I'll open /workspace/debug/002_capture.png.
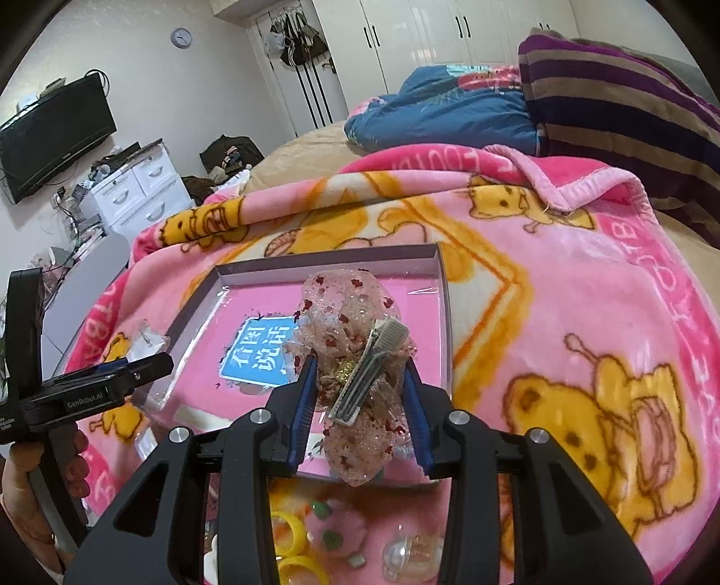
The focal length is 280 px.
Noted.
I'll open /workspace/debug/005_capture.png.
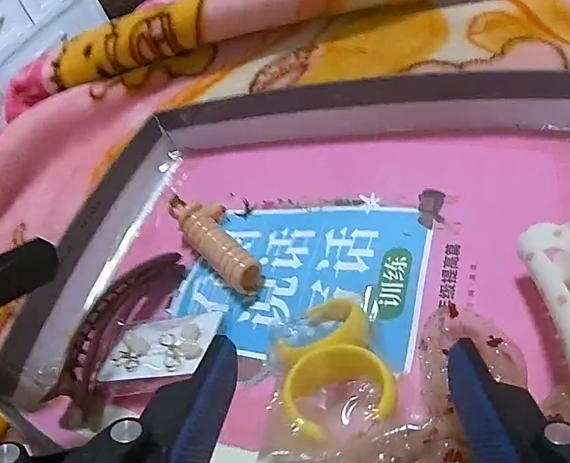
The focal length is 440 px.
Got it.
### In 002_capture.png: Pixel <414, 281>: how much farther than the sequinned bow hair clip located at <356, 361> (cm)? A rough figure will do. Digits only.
19

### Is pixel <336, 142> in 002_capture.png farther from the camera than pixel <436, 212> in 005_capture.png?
yep

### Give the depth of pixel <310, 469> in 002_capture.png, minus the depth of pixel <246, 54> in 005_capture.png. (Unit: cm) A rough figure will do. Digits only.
-23

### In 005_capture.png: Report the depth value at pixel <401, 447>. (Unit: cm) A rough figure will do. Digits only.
11

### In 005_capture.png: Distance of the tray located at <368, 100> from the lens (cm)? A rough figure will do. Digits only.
24

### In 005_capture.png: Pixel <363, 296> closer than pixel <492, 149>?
yep

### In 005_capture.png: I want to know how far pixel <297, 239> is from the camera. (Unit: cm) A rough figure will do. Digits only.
22

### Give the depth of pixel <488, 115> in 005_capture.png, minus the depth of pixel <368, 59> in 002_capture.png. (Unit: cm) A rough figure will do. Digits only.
-153

